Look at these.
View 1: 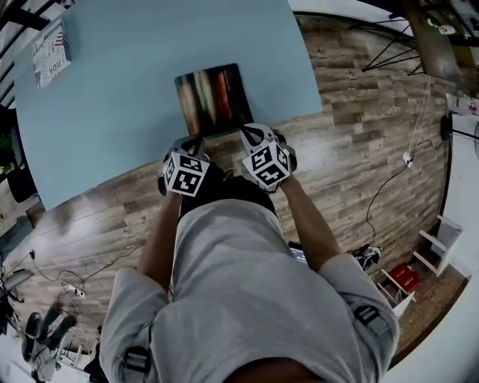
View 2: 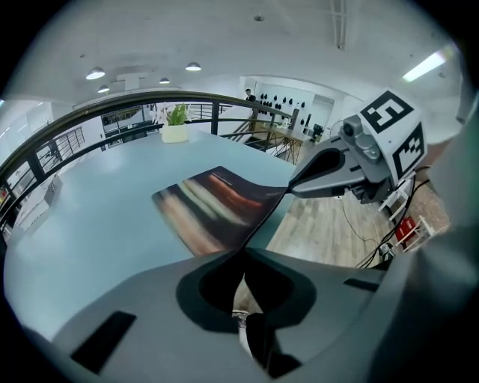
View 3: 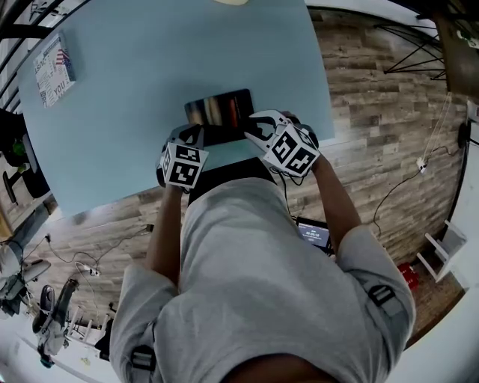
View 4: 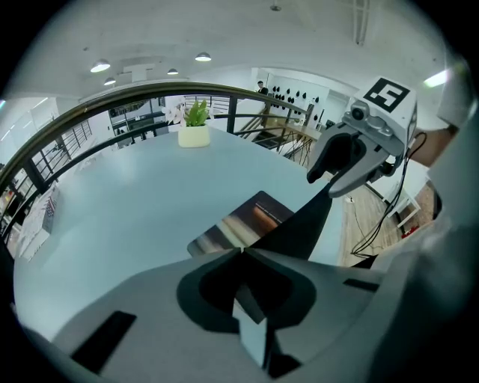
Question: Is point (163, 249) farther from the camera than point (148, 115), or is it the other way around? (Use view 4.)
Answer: point (148, 115)

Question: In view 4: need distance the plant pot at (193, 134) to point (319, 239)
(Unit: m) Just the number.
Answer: 0.474

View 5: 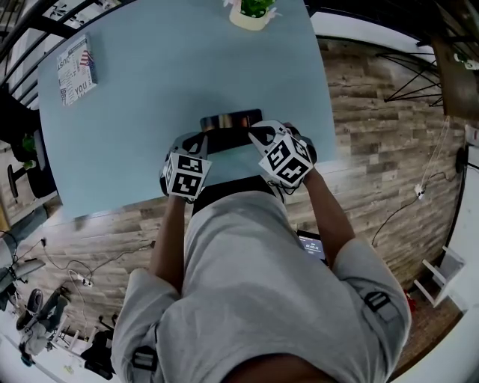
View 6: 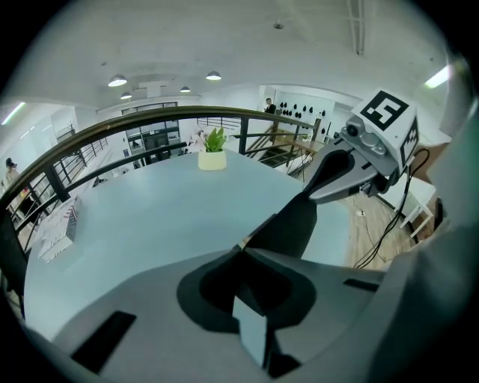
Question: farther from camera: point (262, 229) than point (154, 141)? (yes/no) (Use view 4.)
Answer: no

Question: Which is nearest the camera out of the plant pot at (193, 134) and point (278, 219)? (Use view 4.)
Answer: point (278, 219)

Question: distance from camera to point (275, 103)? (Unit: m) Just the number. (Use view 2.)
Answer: 4.103

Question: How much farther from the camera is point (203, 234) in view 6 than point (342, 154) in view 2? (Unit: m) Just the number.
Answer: 0.111

